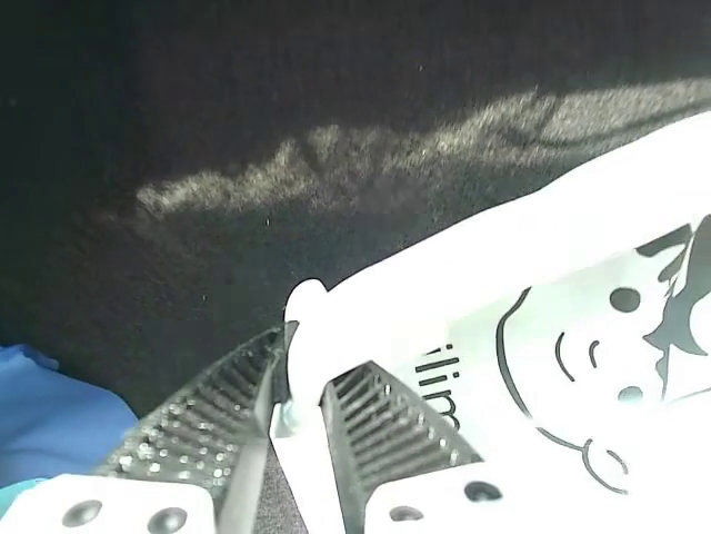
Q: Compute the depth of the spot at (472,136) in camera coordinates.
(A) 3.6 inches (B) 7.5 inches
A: (B) 7.5 inches
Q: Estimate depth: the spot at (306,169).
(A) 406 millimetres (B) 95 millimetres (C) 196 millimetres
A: (C) 196 millimetres
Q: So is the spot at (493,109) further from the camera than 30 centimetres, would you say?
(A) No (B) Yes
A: (A) No
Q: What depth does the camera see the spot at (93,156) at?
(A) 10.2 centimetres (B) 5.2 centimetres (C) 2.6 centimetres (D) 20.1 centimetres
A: (D) 20.1 centimetres
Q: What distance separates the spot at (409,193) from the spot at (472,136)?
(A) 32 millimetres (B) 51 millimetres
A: (A) 32 millimetres
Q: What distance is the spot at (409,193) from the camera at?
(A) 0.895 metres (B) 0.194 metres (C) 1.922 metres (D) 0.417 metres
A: (B) 0.194 metres
